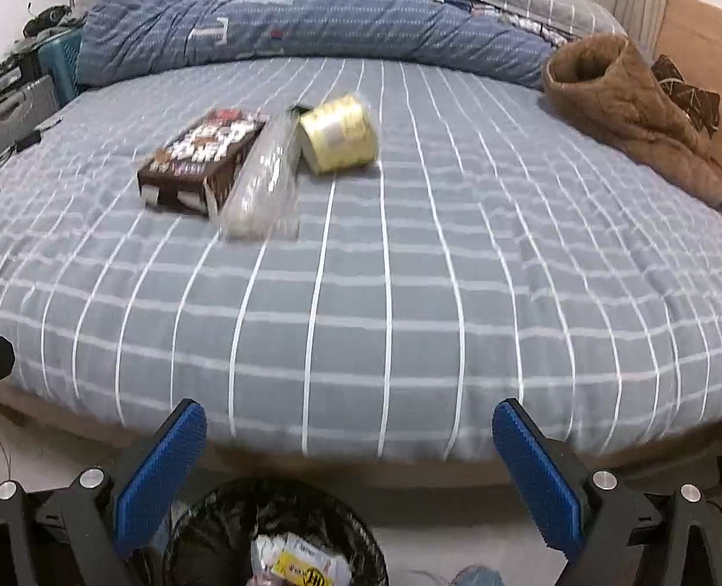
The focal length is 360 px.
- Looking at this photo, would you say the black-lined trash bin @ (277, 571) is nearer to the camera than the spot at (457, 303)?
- nope
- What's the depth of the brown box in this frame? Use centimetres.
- roughly 30.8 centimeters
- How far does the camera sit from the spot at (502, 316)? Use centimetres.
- roughly 24.6 centimeters
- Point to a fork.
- no fork visible
